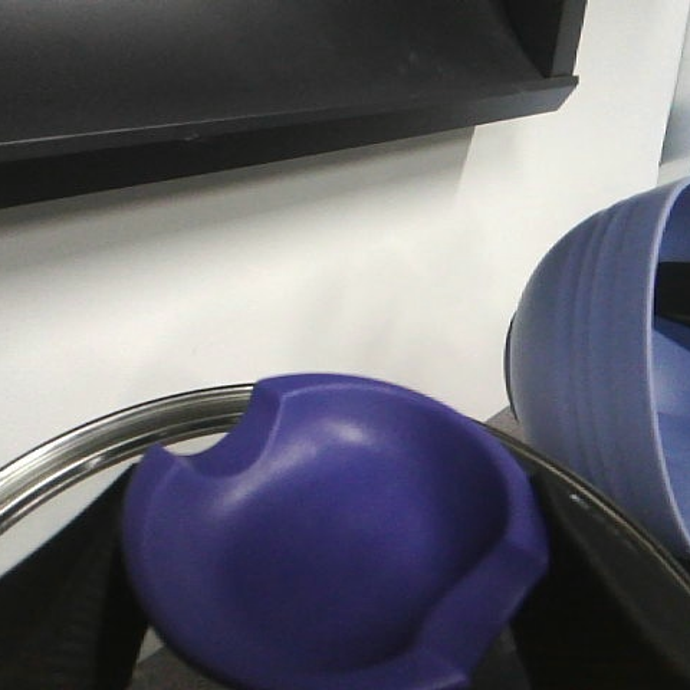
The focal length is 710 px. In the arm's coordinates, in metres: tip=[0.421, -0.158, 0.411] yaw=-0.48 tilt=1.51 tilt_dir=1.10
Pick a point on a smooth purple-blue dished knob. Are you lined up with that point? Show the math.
Smooth purple-blue dished knob: pixel (354, 545)
Spot straight below the gripper: (337, 517)
Offset right in the picture ≈ 0.003 m
Offset up in the picture ≈ -0.018 m
Picture right, in the arm's axes = (cos(yaw), sin(yaw)) = (cos(-0.48), sin(-0.48)) = (0.887, -0.462)
Picture up, in the arm's axes = (-sin(yaw), cos(yaw)) = (0.462, 0.887)
Move = offset right × picture right + offset up × picture up = 0.003 × (0.887, -0.462) + (-0.018) × (0.462, 0.887) = (-0.006, -0.017) m
Goal = tip + move = (0.421, -0.158) + (-0.006, -0.017) = (0.415, -0.175) m
Length of the move = √((-0.006)² + (-0.017)²) = 0.018 m
Lined up (within 0.02 m)? 0.018 < 0.02, so yes
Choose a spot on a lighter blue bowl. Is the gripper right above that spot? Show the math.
Lighter blue bowl: pixel (634, 398)
Spot straight below the gripper: (337, 517)
Offset right in the picture ≈ 0.094 m
Offset up in the picture ≈ 0.102 m
Picture right, in the arm's axes = (cos(yaw), sin(yaw)) = (cos(-0.48), sin(-0.48)) = (0.887, -0.462)
Picture up, in the arm's axes = (-sin(yaw), cos(yaw)) = (0.462, 0.887)
Move = offset right × picture right + offset up × picture up = 0.094 × (0.887, -0.462) + 0.102 × (0.462, 0.887) = (0.131, 0.047) m
Goal = tip + move = (0.421, -0.158) + (0.131, 0.047) = (0.552, -0.111) m
Length of the move = √(0.131² + 0.047²) = 0.139 m
Lined up (within 0.02 m)? 0.139 ≥ 0.02, so no
